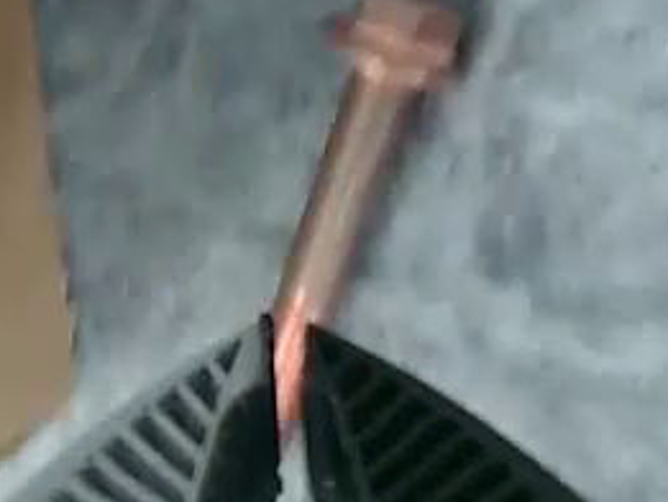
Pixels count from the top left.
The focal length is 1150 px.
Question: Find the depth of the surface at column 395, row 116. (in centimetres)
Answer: 15.0 cm

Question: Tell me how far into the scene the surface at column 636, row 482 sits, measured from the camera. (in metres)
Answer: 0.160 m

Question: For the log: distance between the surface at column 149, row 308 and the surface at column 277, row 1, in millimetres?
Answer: 48 mm

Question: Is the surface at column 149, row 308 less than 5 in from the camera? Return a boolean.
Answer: False

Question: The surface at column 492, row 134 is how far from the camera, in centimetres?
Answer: 15.1 cm

